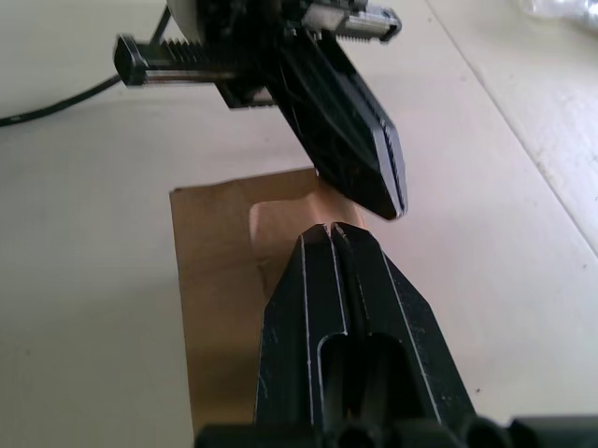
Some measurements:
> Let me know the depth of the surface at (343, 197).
Around 5.2 inches.
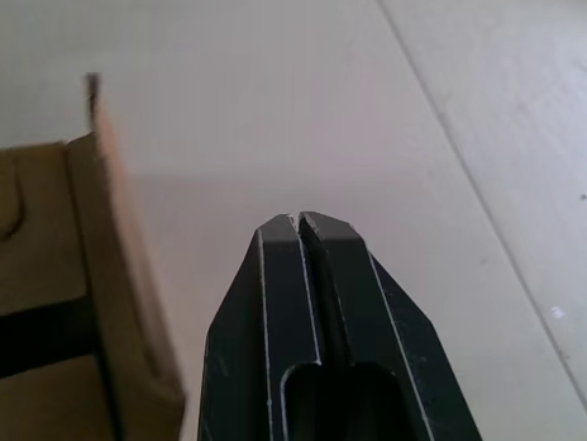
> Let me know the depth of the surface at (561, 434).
Around 6.9 inches.
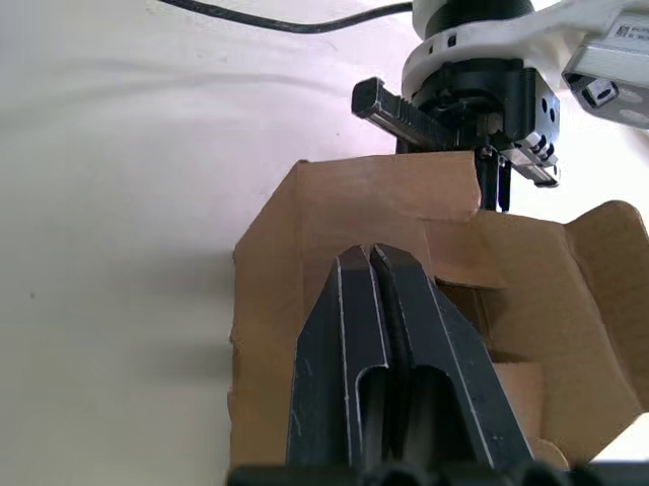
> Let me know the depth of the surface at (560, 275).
Around 4.6 inches.
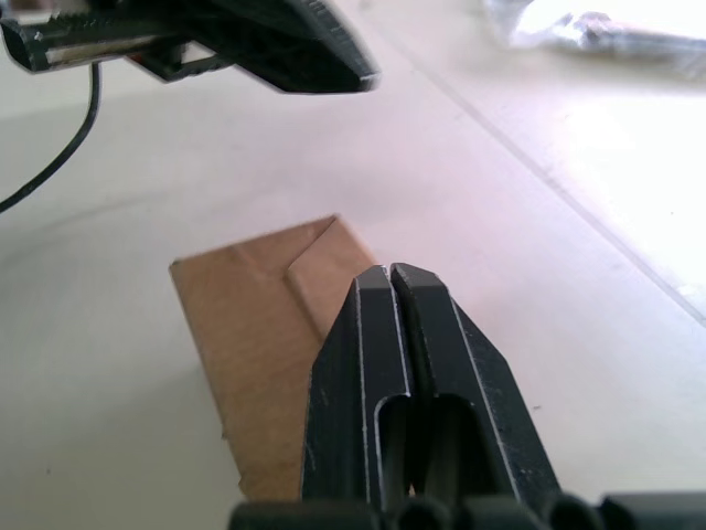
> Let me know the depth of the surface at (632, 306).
Around 8.2 inches.
